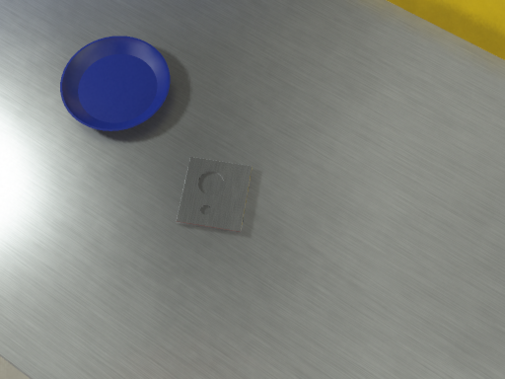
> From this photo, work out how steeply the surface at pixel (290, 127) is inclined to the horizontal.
0°.
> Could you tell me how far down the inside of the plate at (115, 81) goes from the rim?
1.4 centimetres.
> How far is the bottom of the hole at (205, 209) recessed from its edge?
0.3 centimetres.
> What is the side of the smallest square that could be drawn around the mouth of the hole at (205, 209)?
1.1 centimetres.
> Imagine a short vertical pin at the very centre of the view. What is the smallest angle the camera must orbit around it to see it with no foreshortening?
69°.
